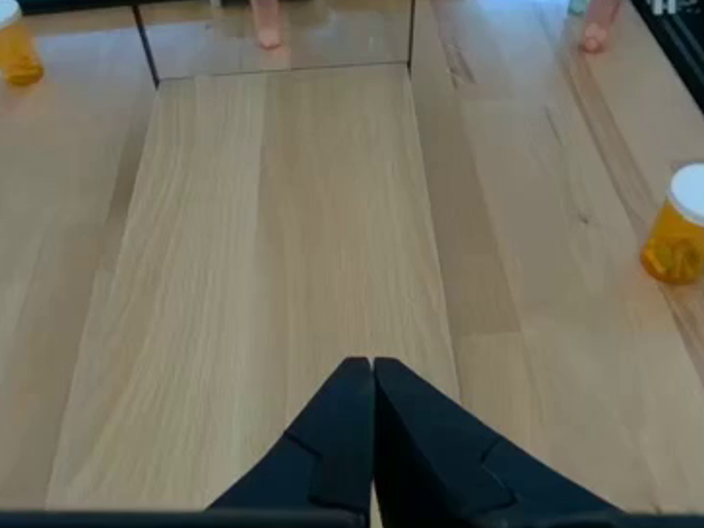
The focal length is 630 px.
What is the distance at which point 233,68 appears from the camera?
0.58m

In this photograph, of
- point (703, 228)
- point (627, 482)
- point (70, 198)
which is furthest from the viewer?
point (70, 198)

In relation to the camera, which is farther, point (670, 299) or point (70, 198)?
point (70, 198)

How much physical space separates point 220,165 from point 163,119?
7.3 cm

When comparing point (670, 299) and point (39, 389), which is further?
point (670, 299)

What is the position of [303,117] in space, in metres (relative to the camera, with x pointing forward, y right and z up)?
(0.460, -0.036, 0.106)

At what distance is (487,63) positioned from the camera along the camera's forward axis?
1.880 ft

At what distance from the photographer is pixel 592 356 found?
1.263 feet

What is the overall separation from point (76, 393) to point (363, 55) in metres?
0.39

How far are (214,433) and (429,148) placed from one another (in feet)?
0.96

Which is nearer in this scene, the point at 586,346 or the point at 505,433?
the point at 505,433

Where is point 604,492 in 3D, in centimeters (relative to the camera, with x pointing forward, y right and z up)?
(33.5, 13.2, -12.0)

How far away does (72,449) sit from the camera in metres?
0.31

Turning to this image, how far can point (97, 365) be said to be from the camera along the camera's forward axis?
0.34 meters

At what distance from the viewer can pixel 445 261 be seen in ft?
1.42

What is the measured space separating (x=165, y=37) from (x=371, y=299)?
1.336ft

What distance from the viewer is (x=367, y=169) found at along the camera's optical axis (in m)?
0.42

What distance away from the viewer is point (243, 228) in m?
0.40

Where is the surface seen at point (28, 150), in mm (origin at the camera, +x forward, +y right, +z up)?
(520, -277, 97)

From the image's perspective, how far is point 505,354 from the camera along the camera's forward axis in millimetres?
387

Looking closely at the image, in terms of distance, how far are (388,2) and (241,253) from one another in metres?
0.38

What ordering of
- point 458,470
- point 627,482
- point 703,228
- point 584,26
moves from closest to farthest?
1. point 458,470
2. point 627,482
3. point 703,228
4. point 584,26

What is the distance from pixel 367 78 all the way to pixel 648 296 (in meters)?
0.25
